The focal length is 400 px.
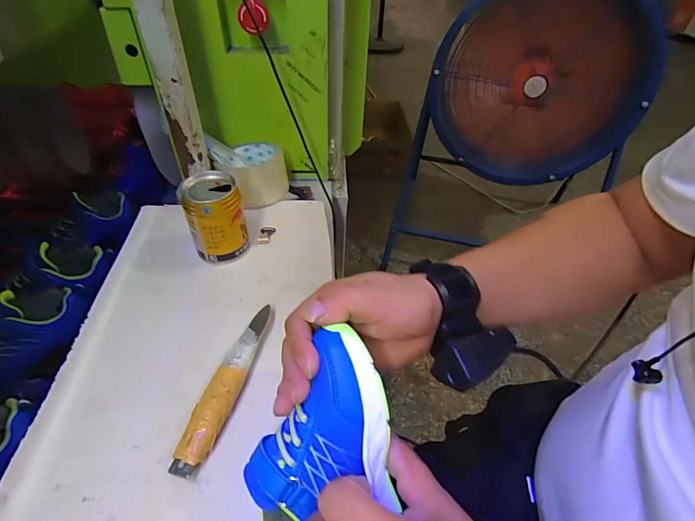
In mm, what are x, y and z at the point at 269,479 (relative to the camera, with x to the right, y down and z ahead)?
(-48, 133, 239)

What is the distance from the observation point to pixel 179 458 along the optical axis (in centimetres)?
29.8

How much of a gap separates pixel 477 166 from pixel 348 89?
67.4cm

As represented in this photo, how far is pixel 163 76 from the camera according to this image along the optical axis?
422mm

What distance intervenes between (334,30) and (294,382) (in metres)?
0.478

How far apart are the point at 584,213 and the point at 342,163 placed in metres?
0.379

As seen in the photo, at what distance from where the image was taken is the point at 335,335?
0.840 ft

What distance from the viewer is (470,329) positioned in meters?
0.309

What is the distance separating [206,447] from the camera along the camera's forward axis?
1.008ft

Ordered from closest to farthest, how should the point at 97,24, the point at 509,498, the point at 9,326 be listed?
the point at 509,498 → the point at 9,326 → the point at 97,24

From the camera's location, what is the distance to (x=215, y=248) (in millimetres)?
444

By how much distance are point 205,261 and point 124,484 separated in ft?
0.779

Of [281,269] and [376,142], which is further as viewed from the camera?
[376,142]

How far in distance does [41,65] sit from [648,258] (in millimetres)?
663

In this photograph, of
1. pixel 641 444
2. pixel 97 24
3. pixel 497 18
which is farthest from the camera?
pixel 497 18

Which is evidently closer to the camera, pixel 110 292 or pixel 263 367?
pixel 263 367

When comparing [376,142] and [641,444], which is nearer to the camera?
[641,444]

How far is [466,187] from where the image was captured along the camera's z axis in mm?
1817

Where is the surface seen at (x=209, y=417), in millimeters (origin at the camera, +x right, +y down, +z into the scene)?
(-112, 126, 315)

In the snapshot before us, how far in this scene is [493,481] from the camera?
375 mm

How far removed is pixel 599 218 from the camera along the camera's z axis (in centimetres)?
34.5

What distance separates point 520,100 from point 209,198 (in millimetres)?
1082

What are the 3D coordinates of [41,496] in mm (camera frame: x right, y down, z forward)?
(-230, 177, 285)
